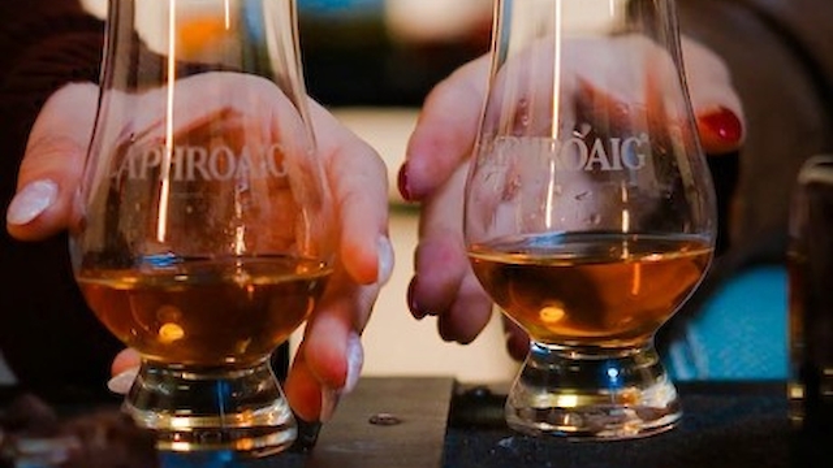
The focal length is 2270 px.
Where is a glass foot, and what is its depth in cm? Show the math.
Location: (592, 394)
Opposite edges: (509, 393), (676, 394)
Apparent size = sqrt((676 - 509)**2 + (394 - 393)**2) = 167 px
Physical size ~ 4.4 cm
Depth = focal length * physical size / apparent size = 2270 * 4.4 / 167 = 59.8 cm
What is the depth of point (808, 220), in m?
0.608
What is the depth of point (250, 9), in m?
0.586
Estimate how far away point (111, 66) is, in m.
0.593
